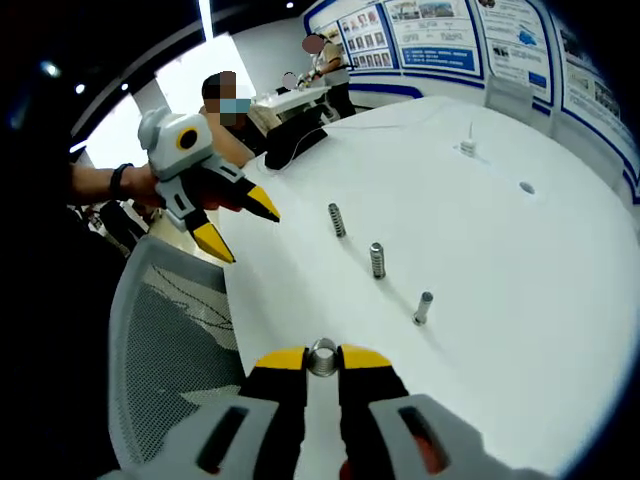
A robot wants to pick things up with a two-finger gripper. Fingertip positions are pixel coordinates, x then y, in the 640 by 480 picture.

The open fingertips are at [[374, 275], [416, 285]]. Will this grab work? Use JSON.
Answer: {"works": false, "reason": "slips"}

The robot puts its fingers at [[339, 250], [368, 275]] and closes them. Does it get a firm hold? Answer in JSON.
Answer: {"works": false, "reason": "slips"}

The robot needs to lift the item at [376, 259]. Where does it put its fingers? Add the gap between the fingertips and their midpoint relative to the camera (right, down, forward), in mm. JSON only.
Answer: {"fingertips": [[361, 252], [396, 274]], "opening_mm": 54, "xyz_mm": [64, 18, 243]}

